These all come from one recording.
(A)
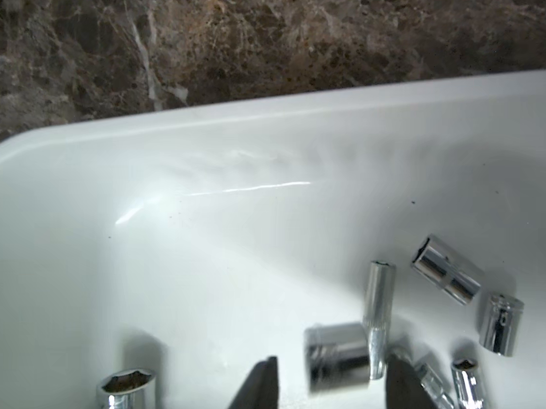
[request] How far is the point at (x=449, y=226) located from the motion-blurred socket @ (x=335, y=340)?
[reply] 70 mm
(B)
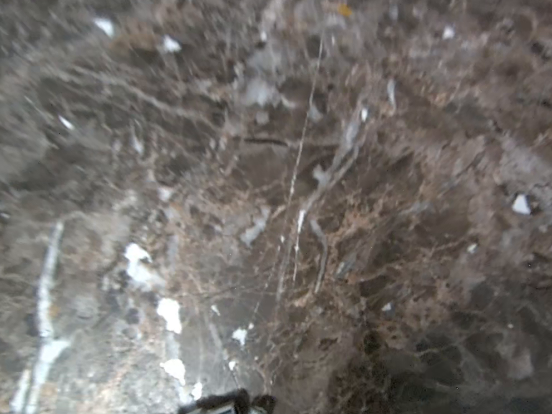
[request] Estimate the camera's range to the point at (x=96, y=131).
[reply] 158 mm
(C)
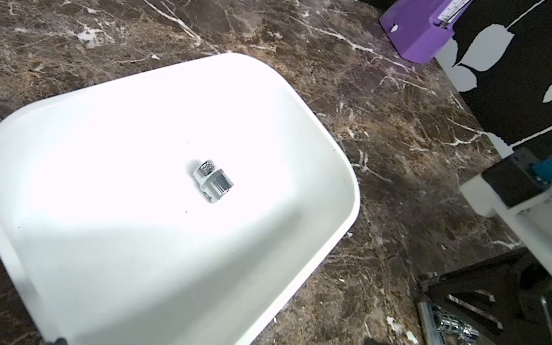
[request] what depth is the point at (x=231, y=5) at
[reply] 441 mm
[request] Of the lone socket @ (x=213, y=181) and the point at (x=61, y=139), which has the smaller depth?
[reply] The point at (x=61, y=139)
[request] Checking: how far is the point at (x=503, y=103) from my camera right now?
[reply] 755 mm
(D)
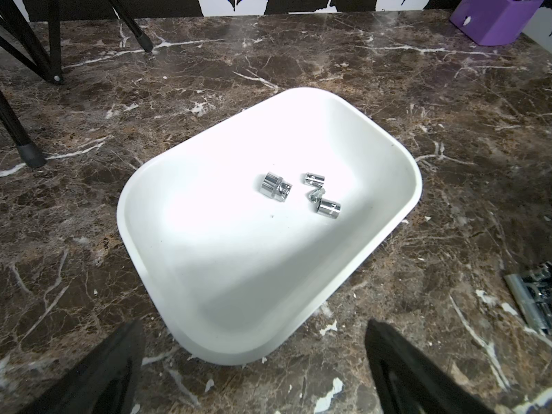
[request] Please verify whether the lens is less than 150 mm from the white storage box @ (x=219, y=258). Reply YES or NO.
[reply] NO
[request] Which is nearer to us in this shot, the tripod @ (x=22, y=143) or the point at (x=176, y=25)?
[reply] The tripod @ (x=22, y=143)
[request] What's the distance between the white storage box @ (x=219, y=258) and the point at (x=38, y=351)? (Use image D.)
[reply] 152 mm
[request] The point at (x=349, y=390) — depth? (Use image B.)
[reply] 135 mm
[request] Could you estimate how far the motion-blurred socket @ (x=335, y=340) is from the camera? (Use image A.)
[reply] 151 mm
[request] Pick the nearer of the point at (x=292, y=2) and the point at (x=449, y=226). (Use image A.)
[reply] The point at (x=449, y=226)
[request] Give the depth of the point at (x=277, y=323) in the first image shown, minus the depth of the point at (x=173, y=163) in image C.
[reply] -100 mm
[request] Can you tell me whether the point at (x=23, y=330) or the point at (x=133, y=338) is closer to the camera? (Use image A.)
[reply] The point at (x=23, y=330)
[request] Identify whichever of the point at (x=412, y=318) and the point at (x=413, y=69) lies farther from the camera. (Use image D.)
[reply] The point at (x=413, y=69)
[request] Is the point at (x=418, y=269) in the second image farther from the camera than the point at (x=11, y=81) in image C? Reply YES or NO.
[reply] NO
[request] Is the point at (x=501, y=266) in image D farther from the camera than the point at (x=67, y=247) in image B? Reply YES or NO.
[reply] YES
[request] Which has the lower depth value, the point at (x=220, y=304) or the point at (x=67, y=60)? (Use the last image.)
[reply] The point at (x=220, y=304)
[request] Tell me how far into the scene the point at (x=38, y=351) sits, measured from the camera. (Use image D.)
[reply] 168 mm
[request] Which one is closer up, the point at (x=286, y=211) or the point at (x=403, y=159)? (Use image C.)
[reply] The point at (x=286, y=211)
